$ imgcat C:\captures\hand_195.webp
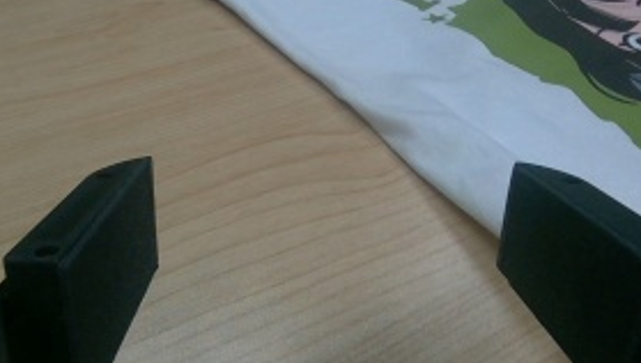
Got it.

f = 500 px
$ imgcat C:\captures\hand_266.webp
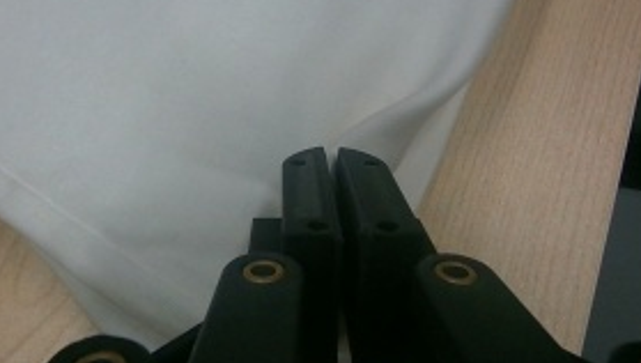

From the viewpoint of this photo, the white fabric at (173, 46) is 139 millimeters away.
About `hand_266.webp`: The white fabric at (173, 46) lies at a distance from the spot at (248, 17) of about 24 millimeters.
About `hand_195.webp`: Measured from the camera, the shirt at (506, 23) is 239 millimeters away.
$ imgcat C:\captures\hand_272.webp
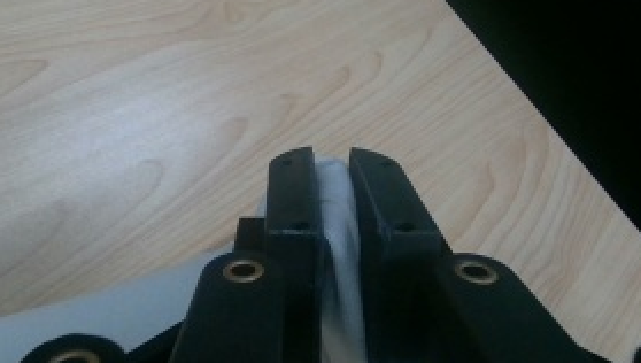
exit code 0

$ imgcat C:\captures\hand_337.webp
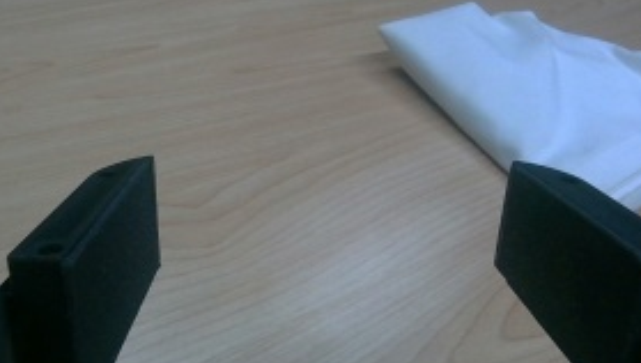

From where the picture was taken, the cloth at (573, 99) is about 314 millimeters away.
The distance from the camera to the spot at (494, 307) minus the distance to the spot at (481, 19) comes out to -140 millimeters.
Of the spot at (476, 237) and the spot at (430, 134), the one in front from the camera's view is the spot at (476, 237).
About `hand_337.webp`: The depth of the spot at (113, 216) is 77 millimeters.
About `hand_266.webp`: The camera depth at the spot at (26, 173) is 119 millimeters.
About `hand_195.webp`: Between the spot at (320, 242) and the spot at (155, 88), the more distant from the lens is the spot at (155, 88).
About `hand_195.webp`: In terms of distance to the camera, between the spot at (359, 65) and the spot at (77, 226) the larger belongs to the spot at (359, 65).
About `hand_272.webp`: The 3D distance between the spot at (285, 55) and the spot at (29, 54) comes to 129 millimeters.
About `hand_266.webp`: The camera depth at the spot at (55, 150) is 123 millimeters.
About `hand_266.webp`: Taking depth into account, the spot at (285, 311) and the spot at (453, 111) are 83 millimeters apart.
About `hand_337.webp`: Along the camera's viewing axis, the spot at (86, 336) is 68 millimeters out.
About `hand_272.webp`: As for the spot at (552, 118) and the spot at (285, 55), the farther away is the spot at (552, 118).
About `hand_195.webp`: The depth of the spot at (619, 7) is 248 millimeters.
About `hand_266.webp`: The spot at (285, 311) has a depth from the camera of 62 millimeters.
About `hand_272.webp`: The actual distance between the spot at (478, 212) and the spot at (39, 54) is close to 242 millimeters.
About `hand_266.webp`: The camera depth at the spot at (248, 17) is 141 millimeters.
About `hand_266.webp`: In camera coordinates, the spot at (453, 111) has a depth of 128 millimeters.
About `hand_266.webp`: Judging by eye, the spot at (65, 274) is 109 millimeters from the camera.
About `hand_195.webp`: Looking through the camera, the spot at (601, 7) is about 248 millimeters away.
